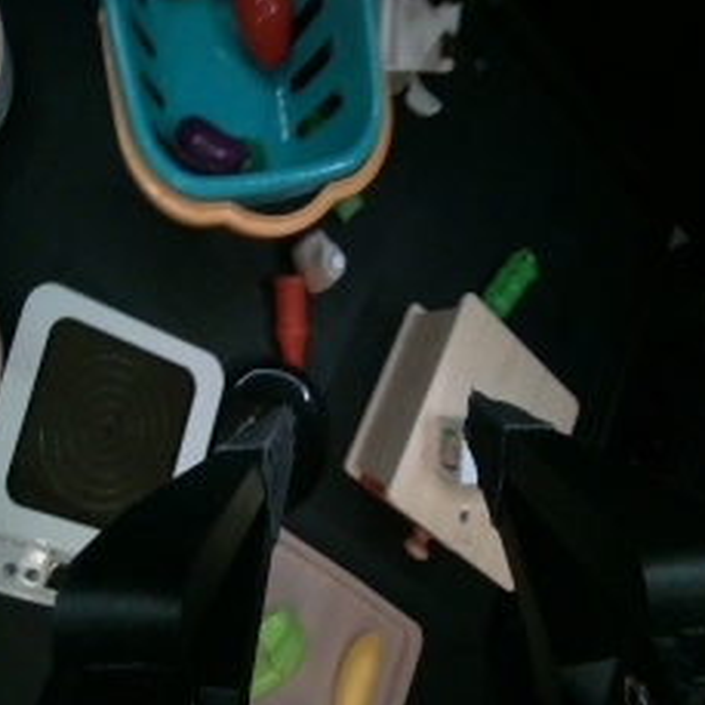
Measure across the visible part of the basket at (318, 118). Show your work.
Real size ~ 18.5 cm
Opposite edges: (115, 89), (383, 89)
Apparent size = 383 - 115 = 268 px
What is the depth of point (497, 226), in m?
0.562
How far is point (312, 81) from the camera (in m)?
0.433
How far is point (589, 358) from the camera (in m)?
0.616
